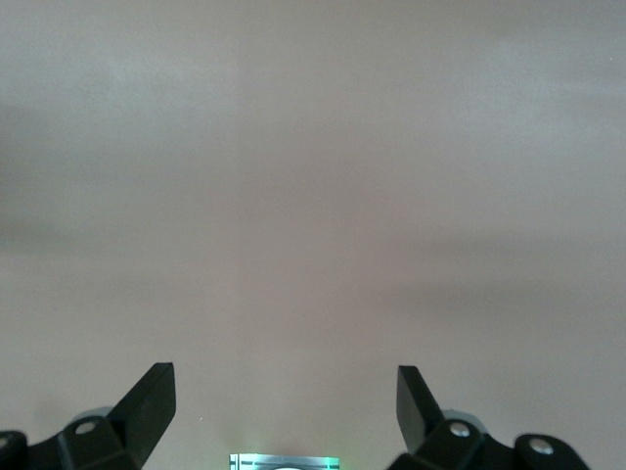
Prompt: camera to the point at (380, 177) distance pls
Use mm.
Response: 548

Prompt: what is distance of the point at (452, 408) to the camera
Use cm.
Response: 63.3

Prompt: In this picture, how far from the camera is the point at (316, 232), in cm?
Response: 56.7

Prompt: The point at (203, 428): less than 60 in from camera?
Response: Yes

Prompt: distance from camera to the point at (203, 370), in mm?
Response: 621

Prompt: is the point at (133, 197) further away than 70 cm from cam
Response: No

